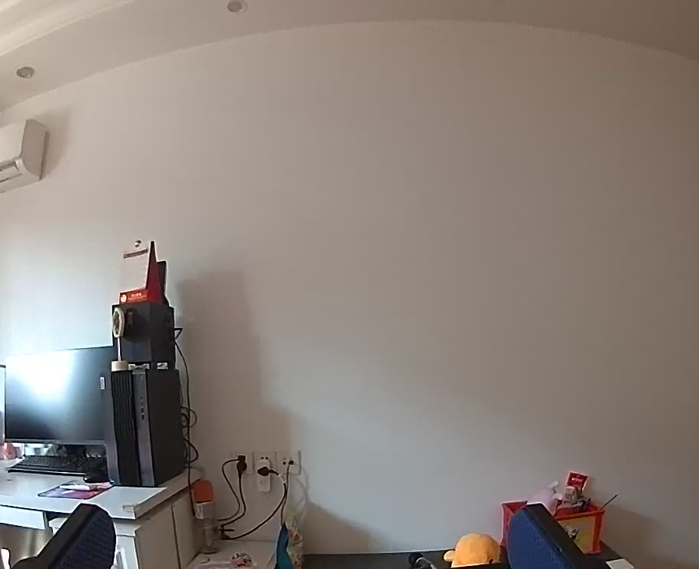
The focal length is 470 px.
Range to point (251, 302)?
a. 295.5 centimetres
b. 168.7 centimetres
b
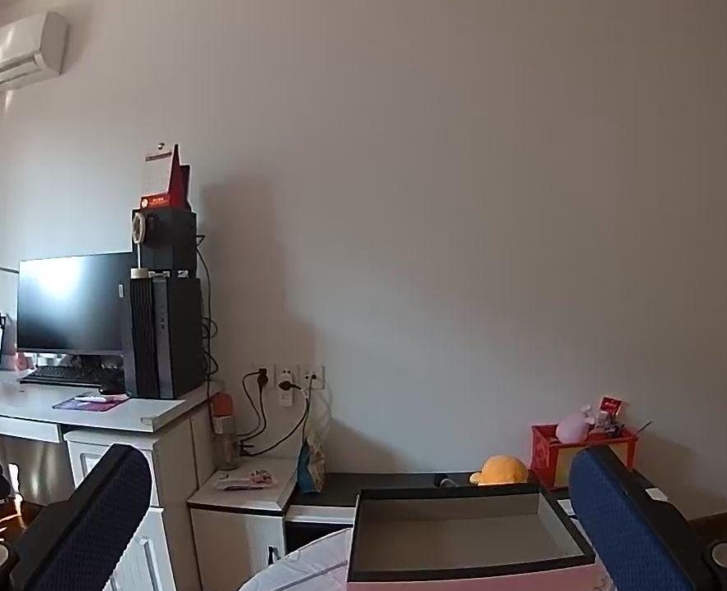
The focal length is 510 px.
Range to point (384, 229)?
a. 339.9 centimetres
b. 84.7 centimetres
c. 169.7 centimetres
c
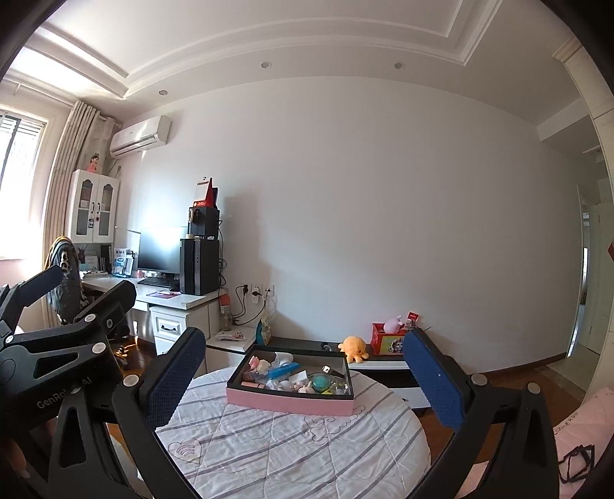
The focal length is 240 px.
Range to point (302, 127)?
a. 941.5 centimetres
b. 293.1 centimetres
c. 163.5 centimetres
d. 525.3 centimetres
c
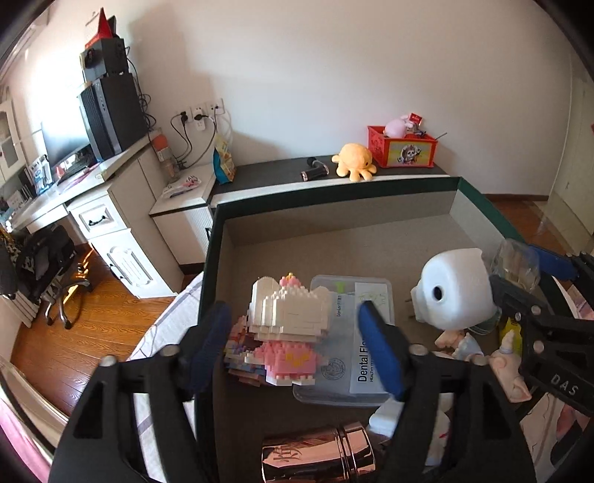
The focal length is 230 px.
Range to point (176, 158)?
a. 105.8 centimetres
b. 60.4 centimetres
a
